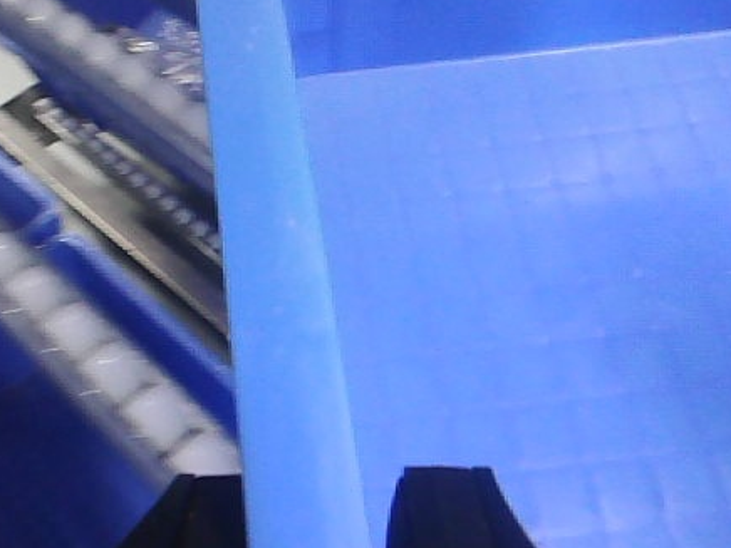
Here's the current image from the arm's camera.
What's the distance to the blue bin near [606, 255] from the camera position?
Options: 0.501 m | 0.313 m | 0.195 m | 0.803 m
0.313 m
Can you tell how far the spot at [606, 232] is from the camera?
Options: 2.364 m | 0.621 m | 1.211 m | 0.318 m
0.318 m
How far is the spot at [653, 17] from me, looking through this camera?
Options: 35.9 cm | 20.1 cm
35.9 cm
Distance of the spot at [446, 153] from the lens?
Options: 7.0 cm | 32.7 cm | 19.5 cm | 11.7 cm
32.7 cm
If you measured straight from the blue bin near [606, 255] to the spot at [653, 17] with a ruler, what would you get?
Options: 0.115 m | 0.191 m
0.115 m
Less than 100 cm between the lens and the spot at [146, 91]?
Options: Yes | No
Yes
